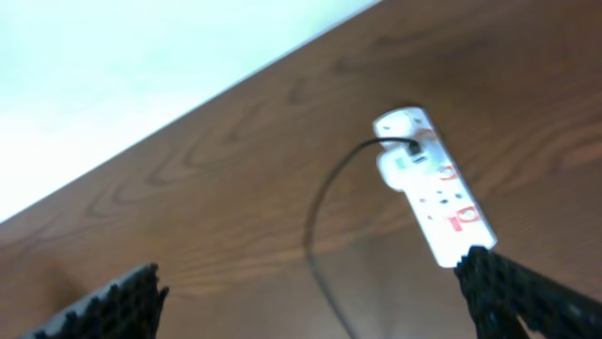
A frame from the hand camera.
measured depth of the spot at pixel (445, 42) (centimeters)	44
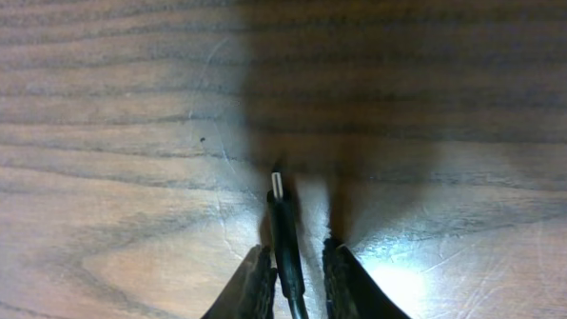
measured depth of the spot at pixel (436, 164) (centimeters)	7
